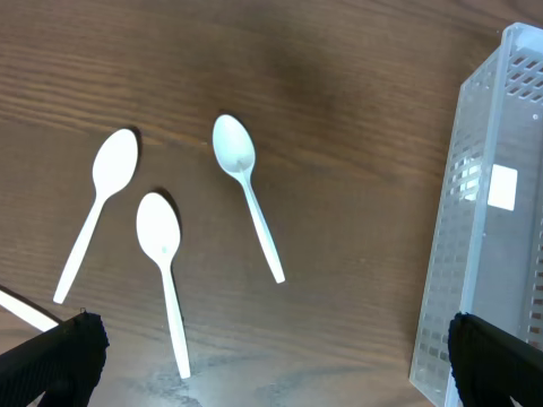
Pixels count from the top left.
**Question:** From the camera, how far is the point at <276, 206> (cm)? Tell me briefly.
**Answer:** The depth of the point at <276, 206> is 36 cm.

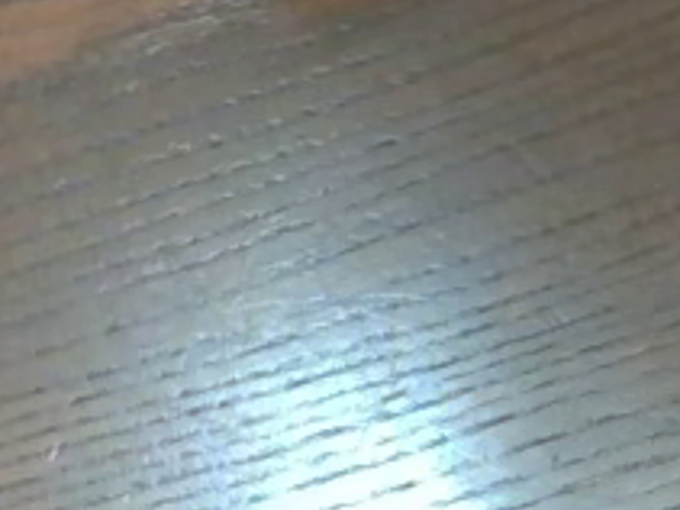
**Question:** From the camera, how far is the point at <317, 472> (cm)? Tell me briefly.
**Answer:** The depth of the point at <317, 472> is 19 cm.

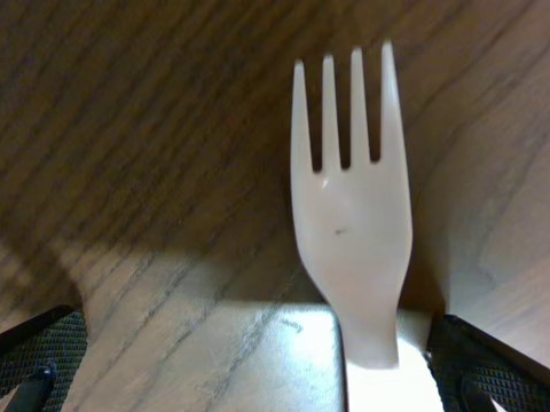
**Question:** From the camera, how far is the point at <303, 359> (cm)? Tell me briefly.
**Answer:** The depth of the point at <303, 359> is 10 cm.

